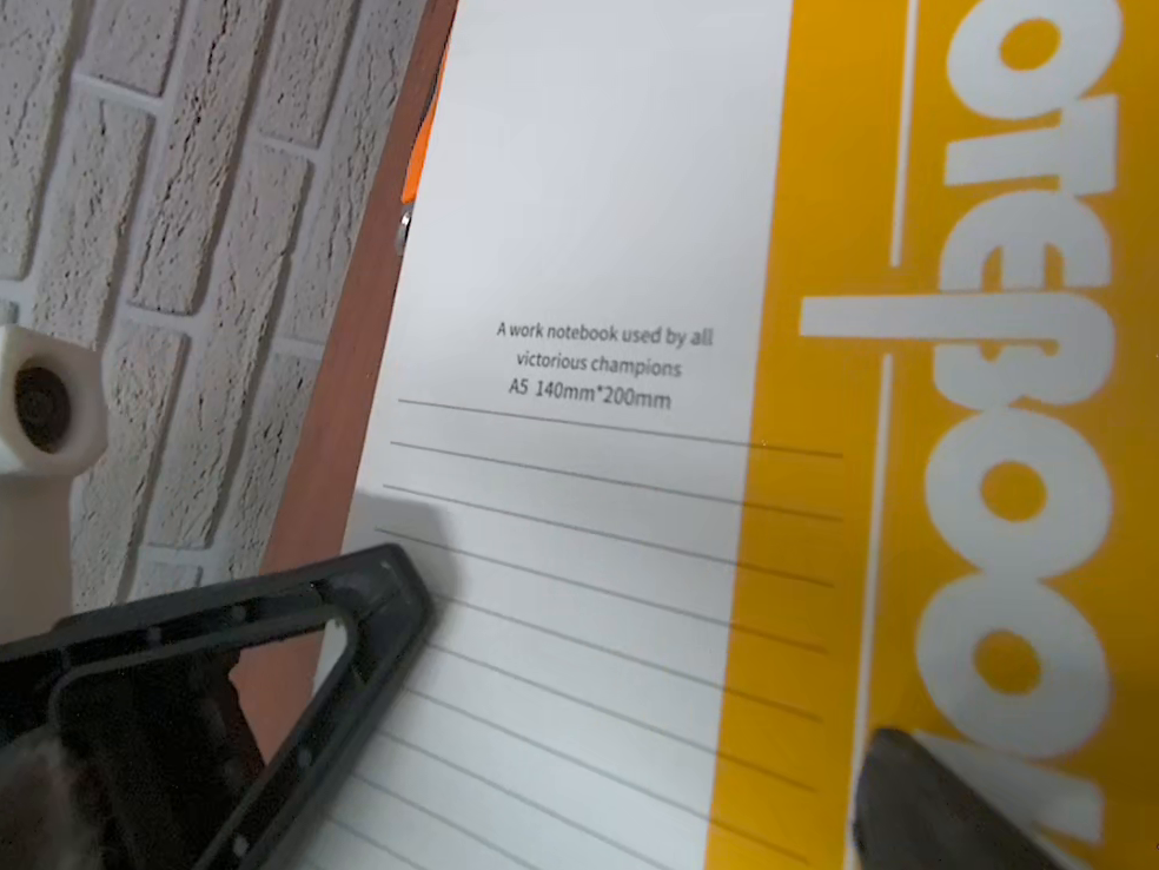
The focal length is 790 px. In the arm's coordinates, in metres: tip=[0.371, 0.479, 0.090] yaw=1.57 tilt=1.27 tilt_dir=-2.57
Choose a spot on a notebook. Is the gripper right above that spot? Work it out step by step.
Notebook: at (924, 368)
Where the gripper would land: (806, 779)
Error right in the image ≈ 0.034 m
Error up in the image ≈ 0.051 m
Image right, in the arm's axes = (cos(yaw), sin(yaw)) = (cos(1.57), sin(1.57)) = (0.001, 1.000)
Image up, in the arm's axes = (-sin(yaw), cos(yaw)) = (-1.000, 0.001)
Move = error right · image right + error up · image up = 0.034 · (0.001, 1.000) + 0.051 · (-1.000, 0.001) = (-0.051, 0.034) m
Target = tip + move = (0.371, 0.479) + (-0.051, 0.034) = (0.320, 0.513) m
Distance to move = √((-0.051)² + 0.034²) = 0.061 m
Lined up (within 0.02 m)? 0.061 ≥ 0.02, so no
